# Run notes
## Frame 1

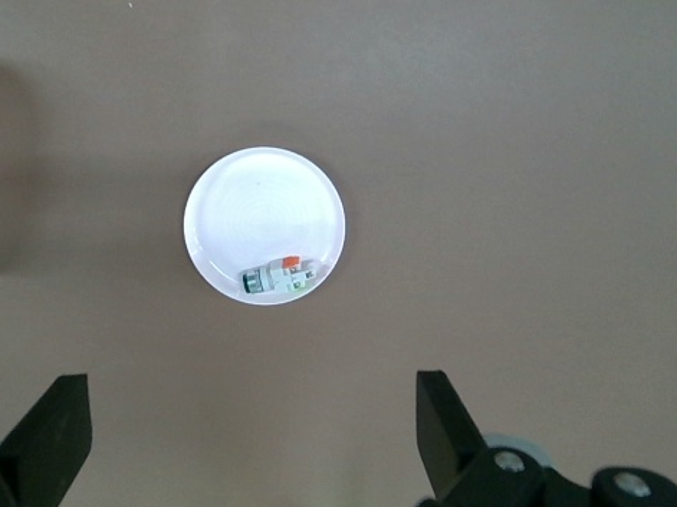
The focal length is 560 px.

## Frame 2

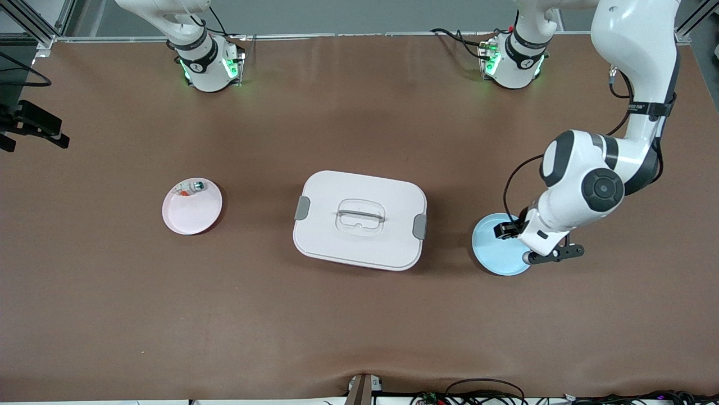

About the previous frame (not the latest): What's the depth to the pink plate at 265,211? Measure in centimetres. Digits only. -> 64.7
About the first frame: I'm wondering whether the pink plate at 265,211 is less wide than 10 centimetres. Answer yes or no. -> no
